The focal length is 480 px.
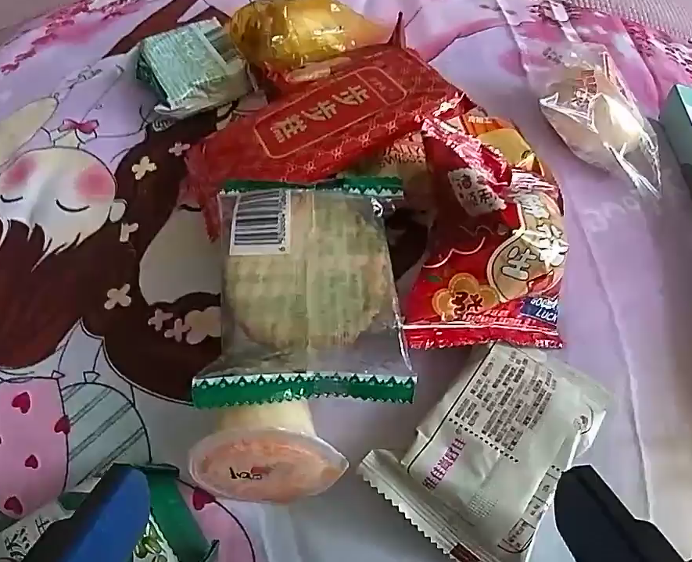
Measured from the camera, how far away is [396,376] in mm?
143

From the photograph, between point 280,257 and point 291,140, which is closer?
point 280,257

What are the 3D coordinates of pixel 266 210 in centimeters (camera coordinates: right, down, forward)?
(-2.5, -2.2, 14.9)

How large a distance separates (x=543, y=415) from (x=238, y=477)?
101 mm

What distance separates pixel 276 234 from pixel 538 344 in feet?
0.344

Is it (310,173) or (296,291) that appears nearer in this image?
(296,291)

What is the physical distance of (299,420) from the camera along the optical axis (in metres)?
0.137

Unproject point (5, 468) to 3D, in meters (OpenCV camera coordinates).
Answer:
(-0.139, 0.071, 0.147)

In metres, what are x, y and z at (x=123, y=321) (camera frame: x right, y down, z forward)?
(-0.092, 0.015, 0.184)

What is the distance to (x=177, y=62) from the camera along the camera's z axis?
0.775ft

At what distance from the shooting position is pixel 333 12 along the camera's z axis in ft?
0.726

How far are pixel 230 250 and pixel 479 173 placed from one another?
0.275 feet

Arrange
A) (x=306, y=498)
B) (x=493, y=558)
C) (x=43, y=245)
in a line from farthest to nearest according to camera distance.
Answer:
(x=43, y=245), (x=306, y=498), (x=493, y=558)

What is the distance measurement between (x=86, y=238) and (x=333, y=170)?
0.414 ft

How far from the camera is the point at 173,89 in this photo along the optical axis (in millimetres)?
230

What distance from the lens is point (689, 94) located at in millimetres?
238

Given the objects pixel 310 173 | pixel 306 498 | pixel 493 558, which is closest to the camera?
pixel 493 558

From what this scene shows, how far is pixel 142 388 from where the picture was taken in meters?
0.168

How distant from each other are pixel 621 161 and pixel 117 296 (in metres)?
0.242

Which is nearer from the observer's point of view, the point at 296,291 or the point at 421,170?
the point at 296,291

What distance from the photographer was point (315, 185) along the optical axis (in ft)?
0.515

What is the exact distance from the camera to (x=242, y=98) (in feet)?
0.851

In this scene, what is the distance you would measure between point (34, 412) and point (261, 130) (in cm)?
14.8
